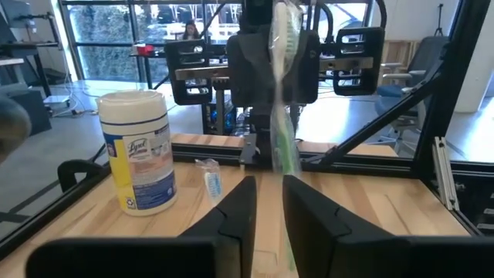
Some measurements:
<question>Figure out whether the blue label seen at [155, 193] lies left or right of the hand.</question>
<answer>Left, judging by the image.</answer>
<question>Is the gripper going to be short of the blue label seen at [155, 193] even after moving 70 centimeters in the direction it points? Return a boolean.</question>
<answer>false</answer>
